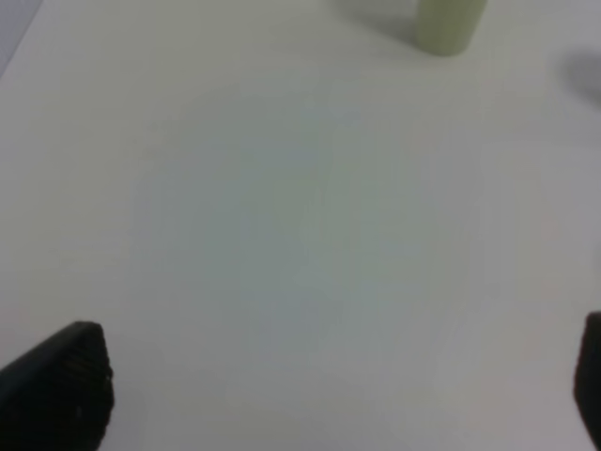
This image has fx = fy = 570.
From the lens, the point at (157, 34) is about 50 cm away.
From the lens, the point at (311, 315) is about 32 cm away.
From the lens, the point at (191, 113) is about 43 cm away.
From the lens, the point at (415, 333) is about 32 cm away.
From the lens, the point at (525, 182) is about 39 cm away.
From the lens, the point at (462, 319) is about 32 cm away.
